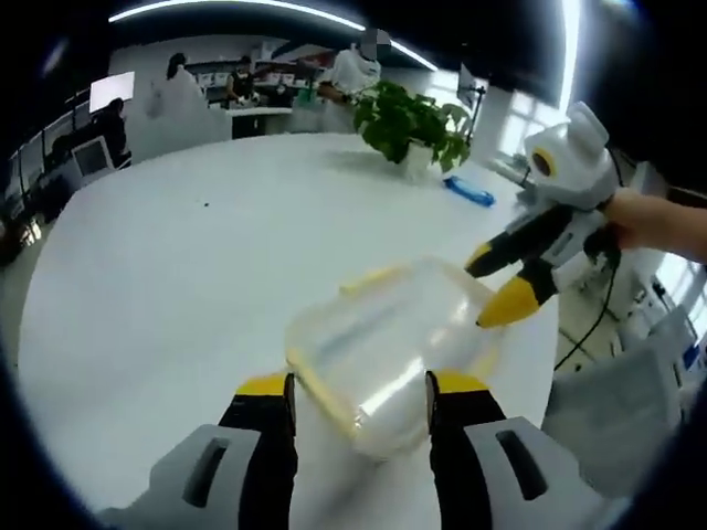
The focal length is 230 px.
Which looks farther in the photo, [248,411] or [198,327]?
[198,327]

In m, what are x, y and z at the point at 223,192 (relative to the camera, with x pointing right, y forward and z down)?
(-0.276, 0.398, -0.146)

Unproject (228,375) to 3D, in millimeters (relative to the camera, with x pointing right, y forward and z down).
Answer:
(-113, 160, 94)

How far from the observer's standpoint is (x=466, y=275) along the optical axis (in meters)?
0.22

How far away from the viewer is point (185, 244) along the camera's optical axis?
264 millimetres

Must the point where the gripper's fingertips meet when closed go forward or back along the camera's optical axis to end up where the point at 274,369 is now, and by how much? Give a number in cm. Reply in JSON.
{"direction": "forward", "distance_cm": 5.4}

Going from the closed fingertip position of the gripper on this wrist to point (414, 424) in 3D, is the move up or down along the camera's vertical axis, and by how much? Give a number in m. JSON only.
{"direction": "down", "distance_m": 0.071}

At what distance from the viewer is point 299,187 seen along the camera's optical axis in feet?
1.54

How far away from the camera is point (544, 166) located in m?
0.14

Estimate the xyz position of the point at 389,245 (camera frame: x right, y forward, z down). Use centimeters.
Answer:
(4.5, 36.0, -3.0)

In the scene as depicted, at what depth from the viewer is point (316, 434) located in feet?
0.47

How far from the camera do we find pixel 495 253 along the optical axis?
0.20m

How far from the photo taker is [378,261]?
323mm

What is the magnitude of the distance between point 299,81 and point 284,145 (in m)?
4.18

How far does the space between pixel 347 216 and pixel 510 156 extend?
14.178 feet

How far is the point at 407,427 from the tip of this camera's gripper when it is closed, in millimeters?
81

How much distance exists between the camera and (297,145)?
793 mm

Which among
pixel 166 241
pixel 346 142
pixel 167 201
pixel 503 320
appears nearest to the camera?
pixel 503 320

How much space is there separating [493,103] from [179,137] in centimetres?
484.5

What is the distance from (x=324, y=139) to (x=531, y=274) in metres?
1.05

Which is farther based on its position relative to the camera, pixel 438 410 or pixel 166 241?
pixel 166 241

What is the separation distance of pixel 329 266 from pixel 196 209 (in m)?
0.28

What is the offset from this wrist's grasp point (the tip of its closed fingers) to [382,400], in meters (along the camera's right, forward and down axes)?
(0.019, 0.028, 0.049)

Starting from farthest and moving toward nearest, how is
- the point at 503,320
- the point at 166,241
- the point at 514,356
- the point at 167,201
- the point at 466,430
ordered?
1. the point at 167,201
2. the point at 166,241
3. the point at 514,356
4. the point at 503,320
5. the point at 466,430

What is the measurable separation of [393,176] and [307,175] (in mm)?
268

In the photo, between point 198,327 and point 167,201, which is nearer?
point 198,327

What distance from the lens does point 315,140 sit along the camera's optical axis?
2.981 feet
